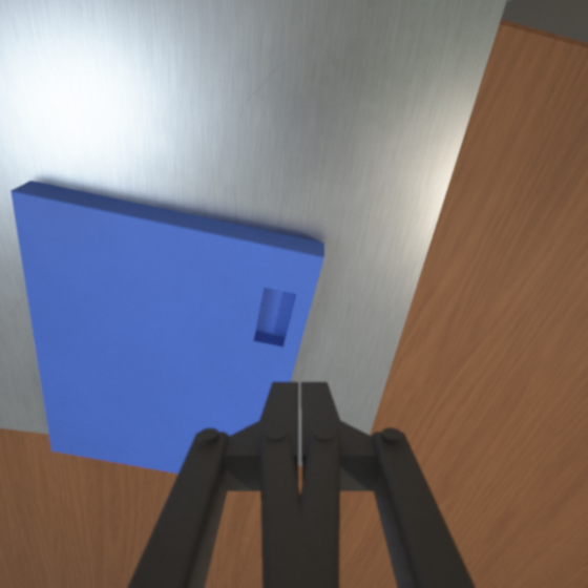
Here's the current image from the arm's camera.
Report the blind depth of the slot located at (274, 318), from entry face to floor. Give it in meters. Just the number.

0.010

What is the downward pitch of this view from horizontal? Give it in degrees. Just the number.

58

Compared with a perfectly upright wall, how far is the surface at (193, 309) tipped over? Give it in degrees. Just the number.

90

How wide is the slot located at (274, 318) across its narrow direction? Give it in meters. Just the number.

0.019

